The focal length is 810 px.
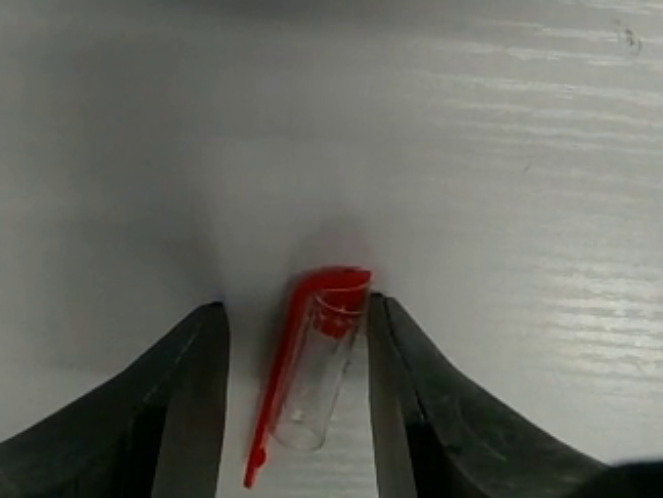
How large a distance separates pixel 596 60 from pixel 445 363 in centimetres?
6.2

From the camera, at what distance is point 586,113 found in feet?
0.459

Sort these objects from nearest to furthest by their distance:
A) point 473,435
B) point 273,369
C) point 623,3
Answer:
point 473,435
point 623,3
point 273,369

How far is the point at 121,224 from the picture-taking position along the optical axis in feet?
0.481

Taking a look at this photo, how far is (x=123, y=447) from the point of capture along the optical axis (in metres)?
0.083

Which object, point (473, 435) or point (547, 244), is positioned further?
point (547, 244)

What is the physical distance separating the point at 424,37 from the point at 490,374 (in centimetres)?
6.5

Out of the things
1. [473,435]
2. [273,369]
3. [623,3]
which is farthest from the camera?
[273,369]

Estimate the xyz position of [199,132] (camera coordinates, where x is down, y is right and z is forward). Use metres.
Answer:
(-0.020, -0.023, 0.141)

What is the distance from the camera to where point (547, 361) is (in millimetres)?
157

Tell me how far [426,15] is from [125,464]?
8.8 cm

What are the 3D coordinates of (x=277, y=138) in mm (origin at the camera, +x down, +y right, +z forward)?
(-19, -9, 141)

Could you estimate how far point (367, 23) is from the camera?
0.134 m

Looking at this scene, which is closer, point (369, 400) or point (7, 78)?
point (7, 78)

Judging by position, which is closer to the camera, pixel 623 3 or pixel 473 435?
pixel 473 435

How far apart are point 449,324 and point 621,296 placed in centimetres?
3.3

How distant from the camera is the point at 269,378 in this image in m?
0.158

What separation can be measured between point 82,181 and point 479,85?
2.83 inches

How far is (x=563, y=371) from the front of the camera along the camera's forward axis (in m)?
0.158

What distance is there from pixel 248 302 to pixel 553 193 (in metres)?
0.059

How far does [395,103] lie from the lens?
0.456ft

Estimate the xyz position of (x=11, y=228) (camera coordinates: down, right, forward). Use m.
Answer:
(-0.004, -0.058, 0.147)

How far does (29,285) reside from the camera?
15.1cm
